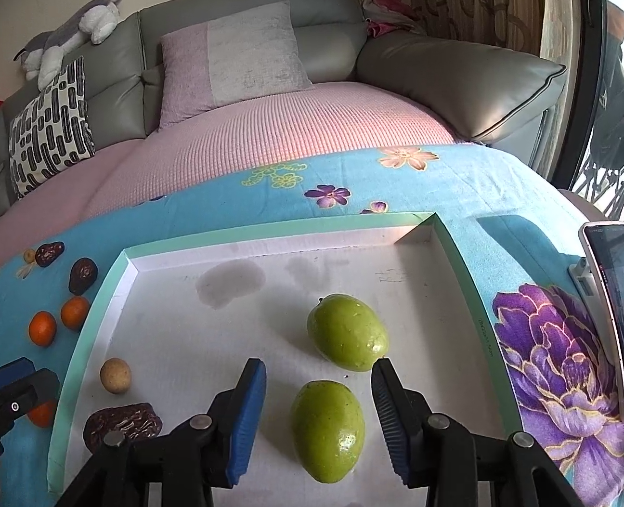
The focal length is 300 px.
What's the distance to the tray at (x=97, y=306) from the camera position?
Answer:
7.9 inches
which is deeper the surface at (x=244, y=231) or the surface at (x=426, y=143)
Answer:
the surface at (x=426, y=143)
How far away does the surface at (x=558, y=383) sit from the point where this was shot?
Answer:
5.3 inches
